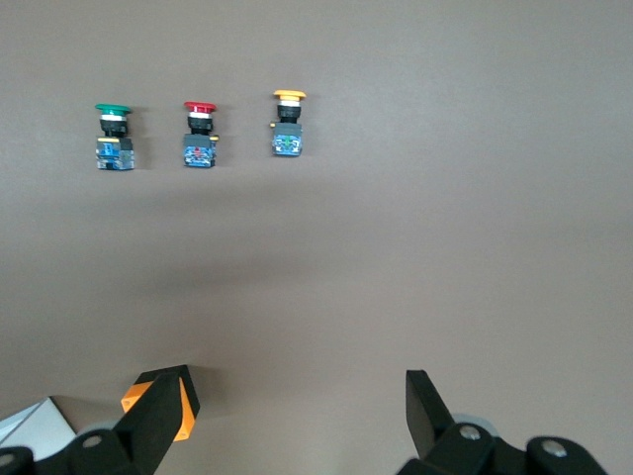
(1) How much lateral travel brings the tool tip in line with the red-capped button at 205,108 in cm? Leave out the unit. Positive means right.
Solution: -12
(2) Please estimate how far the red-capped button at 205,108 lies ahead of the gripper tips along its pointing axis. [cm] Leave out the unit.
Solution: 32
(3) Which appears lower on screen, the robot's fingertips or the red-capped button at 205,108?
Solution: the robot's fingertips
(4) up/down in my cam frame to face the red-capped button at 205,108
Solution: up
